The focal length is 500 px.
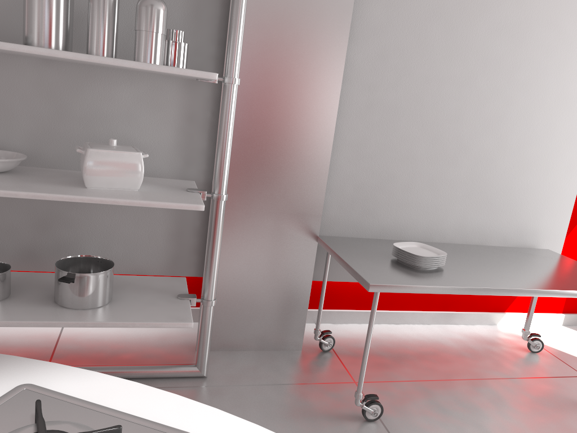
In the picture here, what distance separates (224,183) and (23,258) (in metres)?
1.07

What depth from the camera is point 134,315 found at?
2.10m

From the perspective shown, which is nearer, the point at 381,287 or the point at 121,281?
the point at 381,287

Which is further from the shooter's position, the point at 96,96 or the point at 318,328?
the point at 318,328

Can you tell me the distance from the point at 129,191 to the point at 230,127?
19.9 inches

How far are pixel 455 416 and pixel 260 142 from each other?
5.38 ft

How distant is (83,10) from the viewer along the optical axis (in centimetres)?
222

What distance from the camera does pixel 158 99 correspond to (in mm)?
2394

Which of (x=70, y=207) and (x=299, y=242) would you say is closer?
(x=70, y=207)

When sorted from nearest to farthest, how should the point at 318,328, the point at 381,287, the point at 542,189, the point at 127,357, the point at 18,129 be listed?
the point at 381,287
the point at 18,129
the point at 127,357
the point at 318,328
the point at 542,189

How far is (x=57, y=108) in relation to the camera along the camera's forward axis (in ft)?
7.53

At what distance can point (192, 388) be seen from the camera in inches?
92.8

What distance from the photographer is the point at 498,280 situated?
2.35 m

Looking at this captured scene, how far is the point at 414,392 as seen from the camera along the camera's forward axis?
2.58m

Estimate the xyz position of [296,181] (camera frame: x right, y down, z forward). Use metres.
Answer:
(0.04, -0.18, 2.60)

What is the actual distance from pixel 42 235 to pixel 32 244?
0.06 meters

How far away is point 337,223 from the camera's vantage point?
9.16ft

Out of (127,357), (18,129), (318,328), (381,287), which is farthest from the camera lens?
(318,328)

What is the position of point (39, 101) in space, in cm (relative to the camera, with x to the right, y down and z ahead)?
(-113, -52, 227)

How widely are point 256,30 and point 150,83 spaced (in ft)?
1.83

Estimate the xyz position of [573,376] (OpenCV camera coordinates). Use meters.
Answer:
(1.71, 0.96, 2.99)

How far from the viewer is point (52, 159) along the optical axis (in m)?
2.34

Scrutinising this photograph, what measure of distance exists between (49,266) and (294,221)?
4.08 feet
